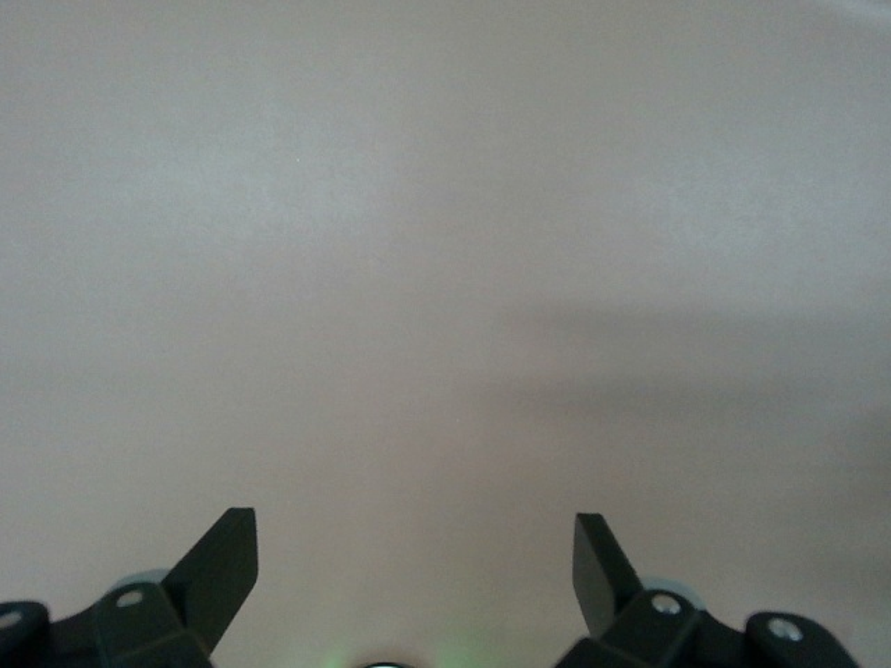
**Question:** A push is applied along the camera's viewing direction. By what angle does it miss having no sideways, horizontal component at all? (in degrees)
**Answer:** 9

